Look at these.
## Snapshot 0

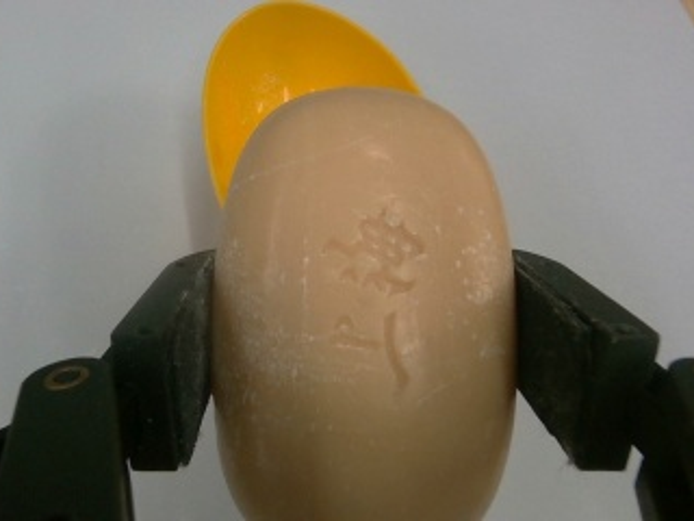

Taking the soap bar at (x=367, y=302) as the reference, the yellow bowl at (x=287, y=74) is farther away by four inches.
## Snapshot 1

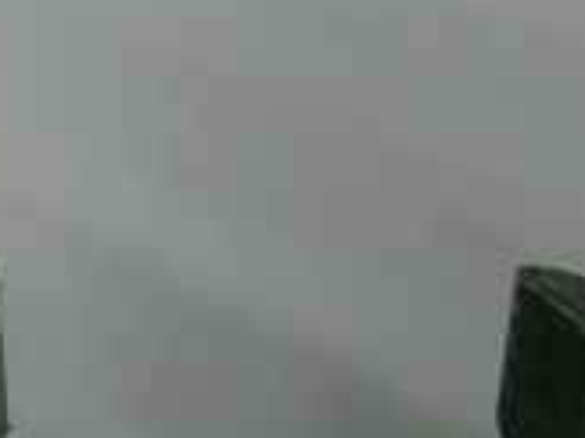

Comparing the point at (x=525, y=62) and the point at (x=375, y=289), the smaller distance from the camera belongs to the point at (x=375, y=289).
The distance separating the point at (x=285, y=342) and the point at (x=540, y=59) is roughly three inches.
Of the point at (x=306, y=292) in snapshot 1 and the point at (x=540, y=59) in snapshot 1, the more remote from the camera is the point at (x=540, y=59) in snapshot 1.
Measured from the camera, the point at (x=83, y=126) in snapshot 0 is eight inches away.
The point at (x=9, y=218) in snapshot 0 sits seven inches from the camera.
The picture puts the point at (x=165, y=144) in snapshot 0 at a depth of eight inches.
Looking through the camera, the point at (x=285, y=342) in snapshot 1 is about five inches away.
